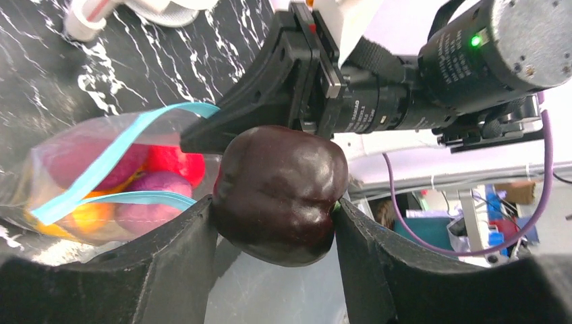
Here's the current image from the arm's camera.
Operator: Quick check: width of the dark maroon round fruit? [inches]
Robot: 2.1
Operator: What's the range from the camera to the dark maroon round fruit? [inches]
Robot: 4.7
